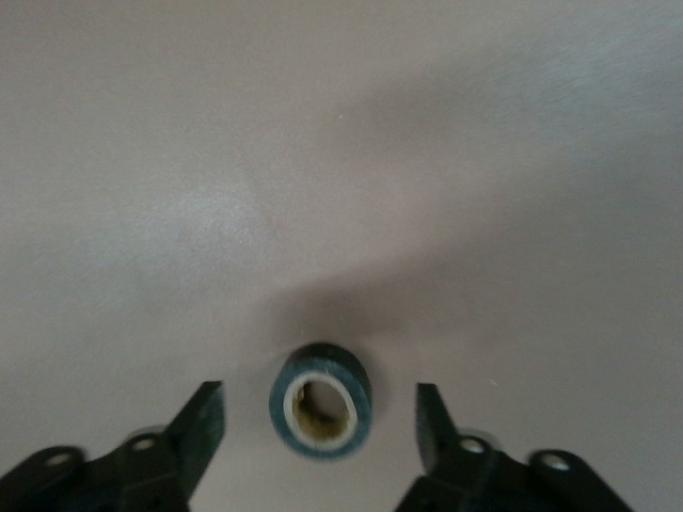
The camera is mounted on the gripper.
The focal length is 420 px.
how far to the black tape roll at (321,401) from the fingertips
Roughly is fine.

It's 5 cm.

